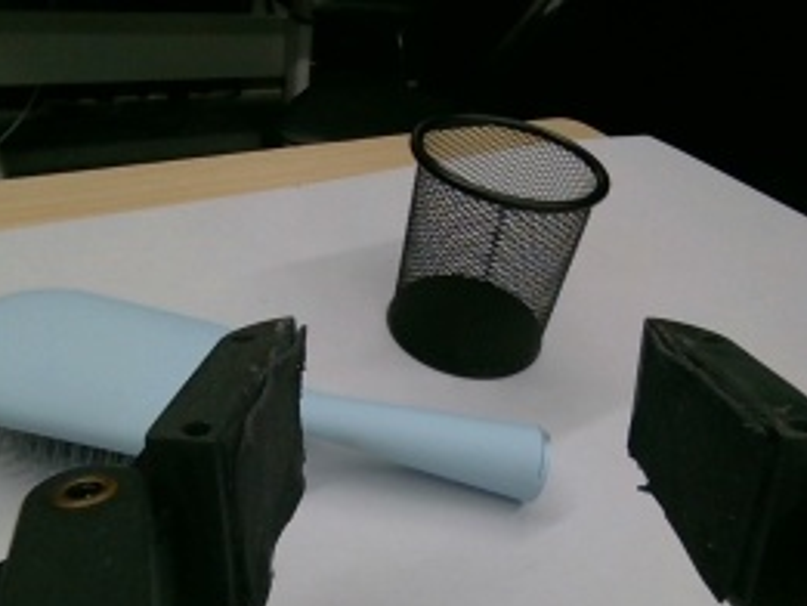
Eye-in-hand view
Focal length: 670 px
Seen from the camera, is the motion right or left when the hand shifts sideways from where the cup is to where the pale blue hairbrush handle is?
left
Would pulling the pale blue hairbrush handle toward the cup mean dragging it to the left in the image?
no
